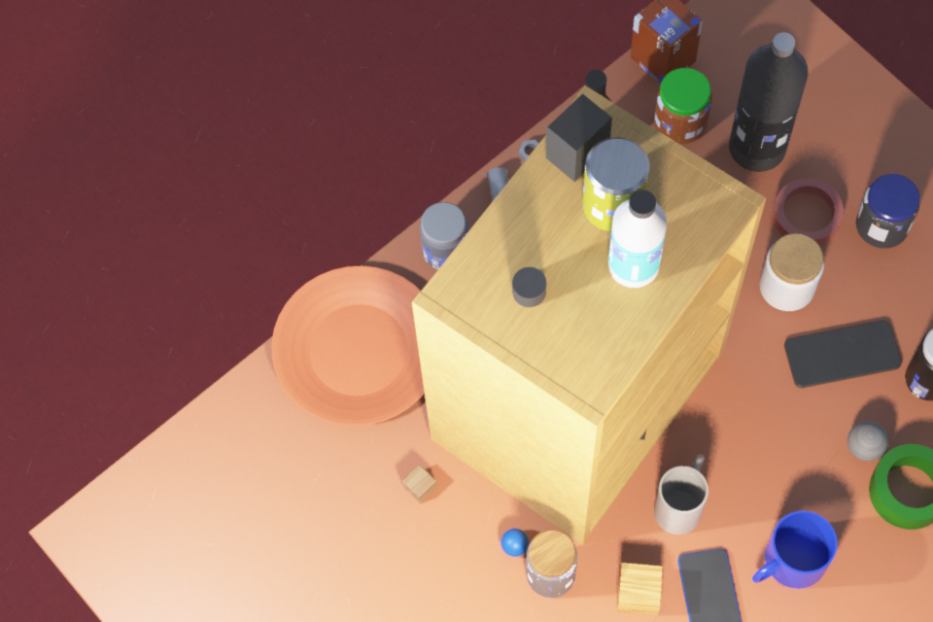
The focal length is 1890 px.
**Question:** In this picture, how far from the camera is the cube located at (x=419, y=484), in feet?
**Answer:** 8.7

**Question:** Let me know the depth of the plate located at (x=350, y=346). [feet]
**Answer:** 9.1

**Question:** Assess if the surface at (x=341, y=257) is at a larger distance from the camera than the jar located at (x=441, y=231). Answer yes or no.
**Answer:** Yes

